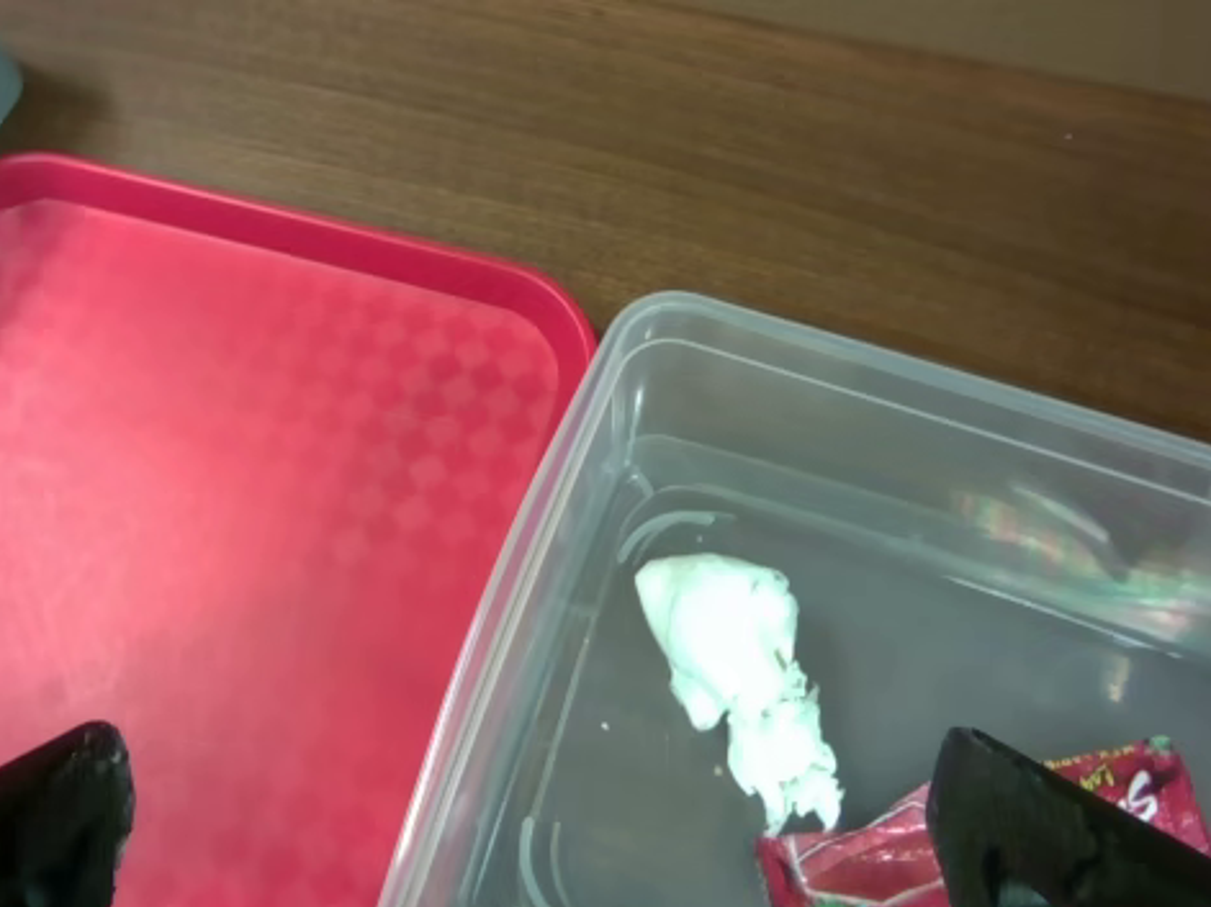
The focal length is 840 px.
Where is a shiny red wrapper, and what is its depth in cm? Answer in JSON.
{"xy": [849, 877], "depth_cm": 24.3}
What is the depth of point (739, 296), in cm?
34.5
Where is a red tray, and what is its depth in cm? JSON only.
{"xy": [122, 486], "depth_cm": 31.3}
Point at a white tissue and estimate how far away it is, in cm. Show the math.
Location: (723, 612)
Edges: (703, 556), (790, 816)
Span in pixels = √((790 − 703)² + (816 − 556)²) = 274 px
Physical span ≈ 8.3 cm
Distance from the camera = focal length × physical span / span in pixels = 840 × 8.3 / 274 = 25.4 cm
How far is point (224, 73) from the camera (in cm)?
40.1
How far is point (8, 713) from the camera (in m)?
0.281
